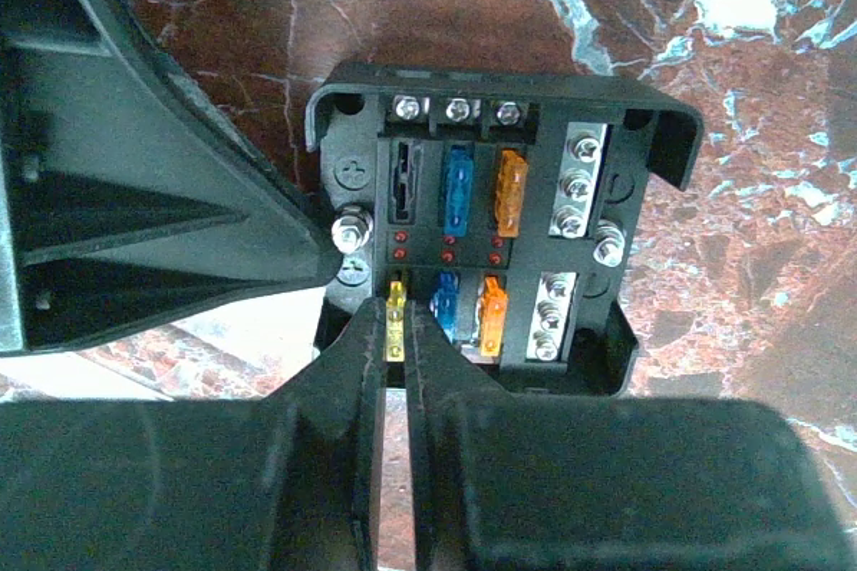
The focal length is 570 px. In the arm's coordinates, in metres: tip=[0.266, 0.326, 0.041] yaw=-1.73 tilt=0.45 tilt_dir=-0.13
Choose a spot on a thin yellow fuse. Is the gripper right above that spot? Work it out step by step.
Thin yellow fuse: pixel (514, 165)
Spot straight below the gripper: (385, 260)
Offset right in the image: about 0.032 m
Offset up in the image: about 0.040 m
Image right, in the arm's axes = (cos(yaw), sin(yaw)) = (cos(-1.73), sin(-1.73)) = (-0.159, -0.987)
Image up, in the arm's axes = (-sin(yaw), cos(yaw)) = (0.987, -0.159)
Move = offset right * image right + offset up * image up = 0.032 * (-0.159, -0.987) + 0.040 * (0.987, -0.159) = (0.034, -0.038) m
New position = tip + move = (0.266, 0.326) + (0.034, -0.038) = (0.300, 0.288) m
Length of the move = sqrt(0.034^2 + (-0.038)^2) = 0.051 m
Lined up (within 0.02 m)? 0.051 >= 0.02, so no
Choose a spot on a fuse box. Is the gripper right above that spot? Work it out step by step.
Fuse box: pixel (494, 187)
Spot straight below the gripper: (385, 260)
Offset right in the image: about 0.028 m
Offset up in the image: about 0.033 m
Image right, in the arm's axes = (cos(yaw), sin(yaw)) = (cos(-1.73), sin(-1.73)) = (-0.159, -0.987)
Image up, in the arm's axes = (-sin(yaw), cos(yaw)) = (0.987, -0.159)
Move = offset right * image right + offset up * image up = 0.028 * (-0.159, -0.987) + 0.033 * (0.987, -0.159) = (0.028, -0.033) m
New position = tip + move = (0.266, 0.326) + (0.028, -0.033) = (0.294, 0.293) m
Length of the move = sqrt(0.028^2 + (-0.033)^2) = 0.043 m
Lined up (within 0.02 m)? 0.043 >= 0.02, so no
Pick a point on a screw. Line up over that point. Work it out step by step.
Screw: pixel (405, 104)
Spot straight below the gripper: (385, 260)
Offset right in the image: about 0.007 m
Offset up in the image: about 0.053 m
Image right, in the arm's axes = (cos(yaw), sin(yaw)) = (cos(-1.73), sin(-1.73)) = (-0.159, -0.987)
Image up, in the arm's axes = (-sin(yaw), cos(yaw)) = (0.987, -0.159)
Move = offset right * image right + offset up * image up = 0.007 * (-0.159, -0.987) + 0.053 * (0.987, -0.159) = (0.051, -0.015) m
New position = tip + move = (0.266, 0.326) + (0.051, -0.015) = (0.317, 0.311) m
Length of the move = sqrt(0.051^2 + (-0.015)^2) = 0.053 m
Already lined up (within 0.02 m)? 0.053 >= 0.02, so no
